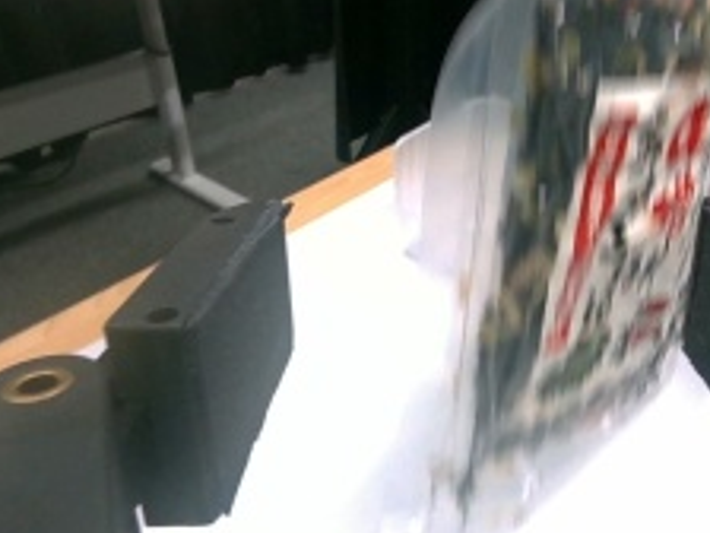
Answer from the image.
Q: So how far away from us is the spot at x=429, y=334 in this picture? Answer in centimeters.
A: 48.7 centimeters.
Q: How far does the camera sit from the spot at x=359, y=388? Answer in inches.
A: 17.6 inches.
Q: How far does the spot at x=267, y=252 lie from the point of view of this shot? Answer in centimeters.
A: 9.9 centimeters.
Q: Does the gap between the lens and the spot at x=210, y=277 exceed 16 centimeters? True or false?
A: False.
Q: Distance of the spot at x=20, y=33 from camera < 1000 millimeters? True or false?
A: False.
